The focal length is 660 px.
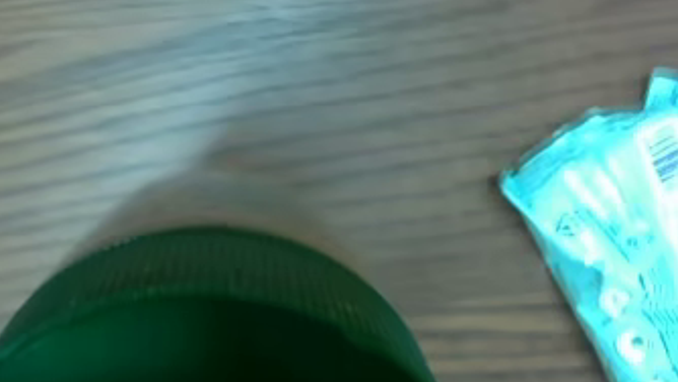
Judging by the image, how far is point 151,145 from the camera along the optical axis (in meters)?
0.258

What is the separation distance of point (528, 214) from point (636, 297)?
0.050m

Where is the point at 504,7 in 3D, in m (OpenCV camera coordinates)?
(0.063, -0.072, 0.275)

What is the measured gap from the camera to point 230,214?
265mm

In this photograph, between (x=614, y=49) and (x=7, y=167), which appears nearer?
(x=7, y=167)

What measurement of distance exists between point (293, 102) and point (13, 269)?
13.4 centimetres

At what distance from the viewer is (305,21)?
0.866 ft

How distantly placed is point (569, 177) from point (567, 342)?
74 millimetres

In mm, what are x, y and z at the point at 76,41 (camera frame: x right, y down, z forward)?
(-105, -60, 251)

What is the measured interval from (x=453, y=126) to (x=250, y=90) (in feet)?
0.270

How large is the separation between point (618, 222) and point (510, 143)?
0.049 m

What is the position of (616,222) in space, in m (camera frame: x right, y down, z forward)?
(0.099, 0.012, 0.260)

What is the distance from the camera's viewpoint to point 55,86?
251 mm

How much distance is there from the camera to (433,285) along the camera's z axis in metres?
0.280

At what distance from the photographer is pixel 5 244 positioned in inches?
9.94

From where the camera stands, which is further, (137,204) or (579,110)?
(579,110)

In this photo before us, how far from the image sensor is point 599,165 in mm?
261

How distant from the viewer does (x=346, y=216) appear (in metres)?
0.272

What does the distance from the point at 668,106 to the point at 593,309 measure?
8.1 cm

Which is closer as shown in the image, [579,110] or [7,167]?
[7,167]

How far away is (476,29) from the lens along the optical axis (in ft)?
0.899
